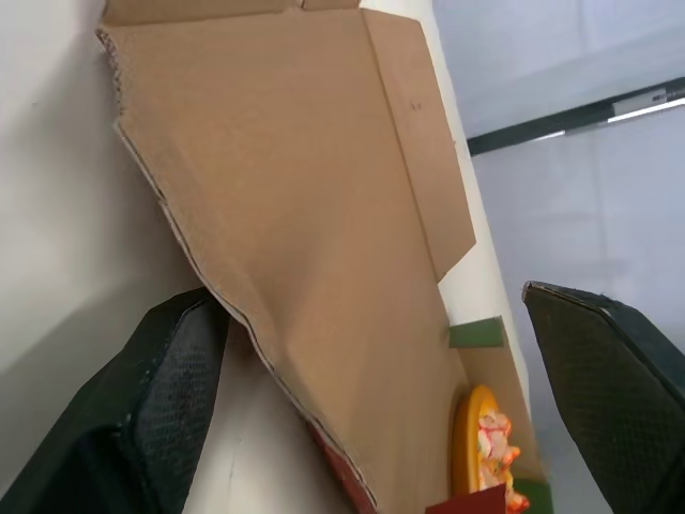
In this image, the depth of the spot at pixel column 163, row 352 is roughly 0.065 m.
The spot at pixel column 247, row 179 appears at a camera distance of 0.114 m.
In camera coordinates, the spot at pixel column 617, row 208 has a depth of 0.790 m.
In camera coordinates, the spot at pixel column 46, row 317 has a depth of 0.075 m.
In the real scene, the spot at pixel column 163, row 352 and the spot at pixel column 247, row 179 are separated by 0.061 m, point to point.
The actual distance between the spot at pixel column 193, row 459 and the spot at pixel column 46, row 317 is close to 0.036 m.
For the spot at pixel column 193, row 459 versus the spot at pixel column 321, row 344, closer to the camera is the spot at pixel column 193, row 459.
